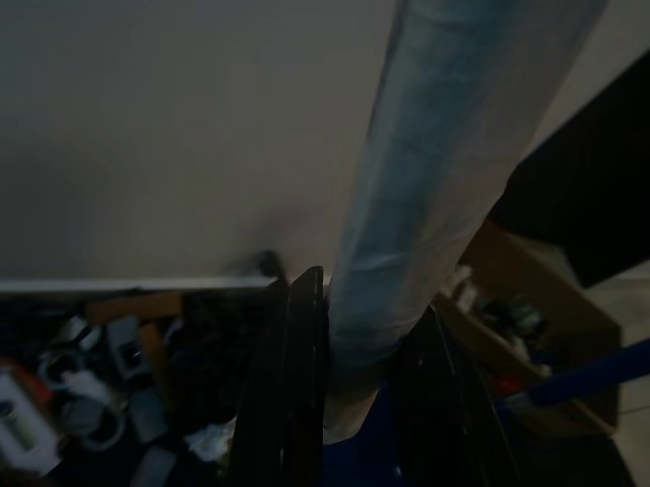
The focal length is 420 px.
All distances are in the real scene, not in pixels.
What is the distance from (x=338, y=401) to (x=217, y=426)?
18.22 inches

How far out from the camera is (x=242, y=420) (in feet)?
0.202

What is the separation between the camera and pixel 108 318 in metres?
0.486

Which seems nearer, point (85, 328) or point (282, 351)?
point (282, 351)

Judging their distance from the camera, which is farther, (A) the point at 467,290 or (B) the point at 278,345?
(A) the point at 467,290

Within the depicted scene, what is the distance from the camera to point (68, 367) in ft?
1.541

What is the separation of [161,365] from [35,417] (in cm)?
12.8

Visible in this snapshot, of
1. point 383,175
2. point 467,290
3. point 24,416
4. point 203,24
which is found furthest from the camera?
point 467,290

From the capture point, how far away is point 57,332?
0.484 metres

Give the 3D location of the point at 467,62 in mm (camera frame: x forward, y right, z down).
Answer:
(49, 17, -21)

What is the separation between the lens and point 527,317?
2.838 feet

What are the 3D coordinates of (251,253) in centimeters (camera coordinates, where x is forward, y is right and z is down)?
(53.9, -9.9, 1.6)

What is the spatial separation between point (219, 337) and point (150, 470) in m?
0.164

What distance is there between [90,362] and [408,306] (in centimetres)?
51.5

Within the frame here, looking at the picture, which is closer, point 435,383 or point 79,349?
point 435,383

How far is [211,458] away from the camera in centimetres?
48.9

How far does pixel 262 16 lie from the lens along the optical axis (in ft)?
0.955

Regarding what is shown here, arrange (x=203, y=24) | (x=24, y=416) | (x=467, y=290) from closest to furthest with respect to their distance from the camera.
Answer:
1. (x=203, y=24)
2. (x=24, y=416)
3. (x=467, y=290)

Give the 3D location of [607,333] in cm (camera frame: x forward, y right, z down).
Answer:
(83.4, 56.6, 18.8)

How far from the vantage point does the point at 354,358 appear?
75mm

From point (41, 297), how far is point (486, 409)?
1.779ft

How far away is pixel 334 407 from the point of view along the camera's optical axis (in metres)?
0.089

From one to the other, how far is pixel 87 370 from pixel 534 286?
0.806 metres
